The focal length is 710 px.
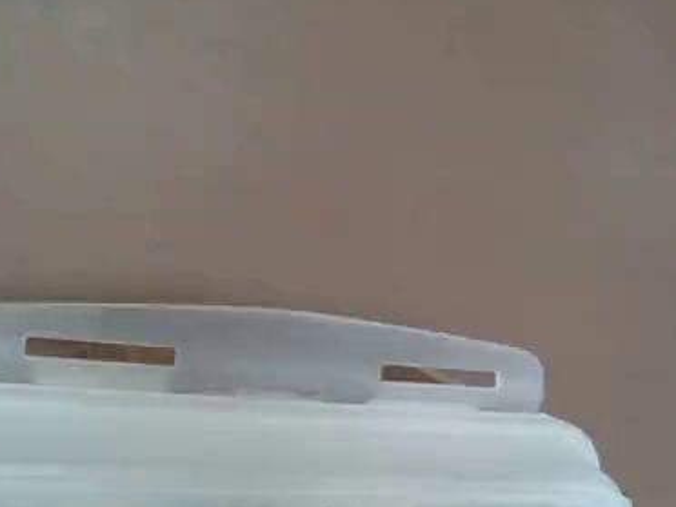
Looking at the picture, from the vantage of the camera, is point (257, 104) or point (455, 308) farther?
point (455, 308)

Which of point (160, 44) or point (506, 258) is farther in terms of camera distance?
point (506, 258)

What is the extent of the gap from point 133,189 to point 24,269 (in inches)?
2.10

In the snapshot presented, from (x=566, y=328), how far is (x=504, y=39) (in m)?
0.139

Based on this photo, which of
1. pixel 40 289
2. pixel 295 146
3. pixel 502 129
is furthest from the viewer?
pixel 502 129

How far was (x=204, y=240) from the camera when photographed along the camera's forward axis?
0.295 metres

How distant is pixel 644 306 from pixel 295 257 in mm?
185

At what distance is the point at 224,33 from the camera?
0.952 feet

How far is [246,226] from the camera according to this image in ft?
0.983

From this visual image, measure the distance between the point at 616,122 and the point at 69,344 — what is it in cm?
26.8

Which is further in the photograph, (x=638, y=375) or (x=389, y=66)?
(x=638, y=375)

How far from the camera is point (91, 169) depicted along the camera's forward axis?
0.281 metres

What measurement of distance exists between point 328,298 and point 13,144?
14.1 cm

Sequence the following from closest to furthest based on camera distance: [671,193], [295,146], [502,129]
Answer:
[295,146] < [502,129] < [671,193]

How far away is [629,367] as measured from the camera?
14.25 inches

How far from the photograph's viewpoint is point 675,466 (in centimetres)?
37.8

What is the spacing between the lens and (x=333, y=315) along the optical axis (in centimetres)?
31.4

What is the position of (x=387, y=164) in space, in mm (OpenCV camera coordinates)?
(22, -38, 315)

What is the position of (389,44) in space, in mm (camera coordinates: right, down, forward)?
(22, -88, 310)

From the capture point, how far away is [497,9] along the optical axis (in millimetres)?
322

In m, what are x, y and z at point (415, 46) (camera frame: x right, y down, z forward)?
(0.033, -0.088, 0.313)

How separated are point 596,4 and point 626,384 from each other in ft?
0.609

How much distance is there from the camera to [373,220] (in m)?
0.315
